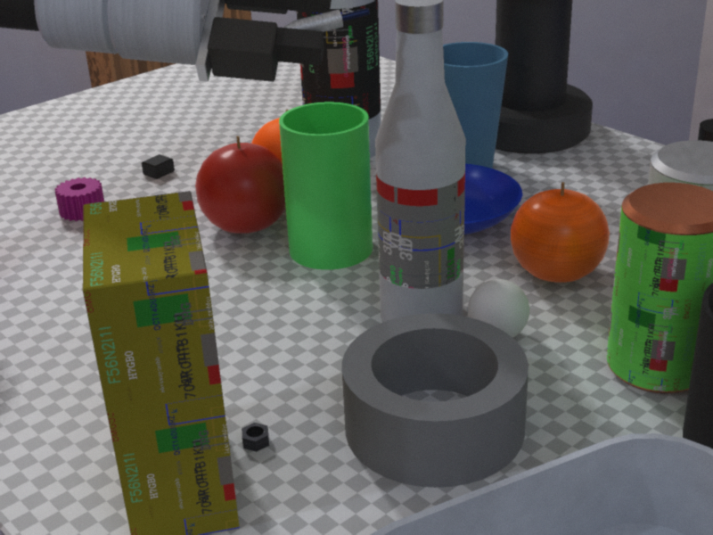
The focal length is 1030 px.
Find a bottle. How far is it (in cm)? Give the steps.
Location: (420, 175)
Edges: (376, 160), (464, 160)
Size in pixels = 464 - 376 = 88 px
Actual size ≈ 5.8 cm
Distance = focal length * actual size / size in pixels = 1030 * 5.8 / 88 = 67.9 cm
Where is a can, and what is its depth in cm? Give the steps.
Location: (660, 284)
Edges: (652, 391), (673, 183)
Size in pixels = sqrt((673 - 652)^2 + (391 - 183)^2) = 209 px
Actual size ≈ 13.3 cm
Distance = focal length * actual size / size in pixels = 1030 * 13.3 / 209 = 65.5 cm
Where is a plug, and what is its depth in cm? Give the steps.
Location: (326, 20)
Edges: (299, 28), (369, 10)
Size in pixels = sqrt((369 - 299)^2 + (28 - 10)^2) = 72 px
Actual size ≈ 4.4 cm
Distance = focal length * actual size / size in pixels = 1030 * 4.4 / 72 = 62.9 cm
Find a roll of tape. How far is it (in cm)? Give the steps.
Location: (436, 428)
Edges: (343, 400), (526, 400)
Size in pixels = 526 - 343 = 183 px
Actual size ≈ 10.7 cm
Distance = focal length * actual size / size in pixels = 1030 * 10.7 / 183 = 60.2 cm
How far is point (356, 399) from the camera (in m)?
0.596
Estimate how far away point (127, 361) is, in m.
0.504
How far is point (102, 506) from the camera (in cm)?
59.2
